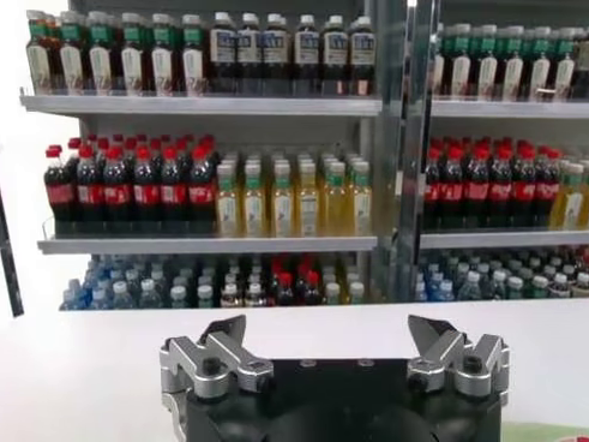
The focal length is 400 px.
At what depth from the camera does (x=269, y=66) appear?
1012mm

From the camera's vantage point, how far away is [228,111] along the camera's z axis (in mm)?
999

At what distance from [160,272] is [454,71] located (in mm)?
991

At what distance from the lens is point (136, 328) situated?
490mm

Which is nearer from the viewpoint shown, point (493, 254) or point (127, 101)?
point (127, 101)

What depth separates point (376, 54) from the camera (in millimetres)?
1021

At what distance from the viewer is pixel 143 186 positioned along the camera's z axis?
102.7 centimetres

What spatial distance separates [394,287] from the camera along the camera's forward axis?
1.03 meters

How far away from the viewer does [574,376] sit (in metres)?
0.41

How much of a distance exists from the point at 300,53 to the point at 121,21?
0.44 metres

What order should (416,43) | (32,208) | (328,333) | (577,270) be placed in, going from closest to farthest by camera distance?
1. (328,333)
2. (416,43)
3. (577,270)
4. (32,208)

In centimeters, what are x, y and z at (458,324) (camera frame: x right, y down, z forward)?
(21.2, 13.4, 50.2)

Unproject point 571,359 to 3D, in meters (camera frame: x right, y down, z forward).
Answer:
(0.314, 0.157, 0.434)

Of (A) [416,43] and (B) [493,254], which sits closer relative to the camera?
(A) [416,43]

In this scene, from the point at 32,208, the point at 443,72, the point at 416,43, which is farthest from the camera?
the point at 32,208

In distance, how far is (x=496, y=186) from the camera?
108.9 centimetres

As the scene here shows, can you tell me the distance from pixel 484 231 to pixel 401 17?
0.61m

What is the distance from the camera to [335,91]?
1041 millimetres

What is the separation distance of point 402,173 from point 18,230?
1588mm

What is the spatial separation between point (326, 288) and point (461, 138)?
72.4 cm

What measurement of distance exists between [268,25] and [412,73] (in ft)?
1.23

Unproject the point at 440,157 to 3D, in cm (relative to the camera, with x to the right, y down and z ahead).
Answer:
(41.4, -17.8, 111.1)

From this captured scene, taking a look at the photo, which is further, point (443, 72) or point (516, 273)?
point (516, 273)
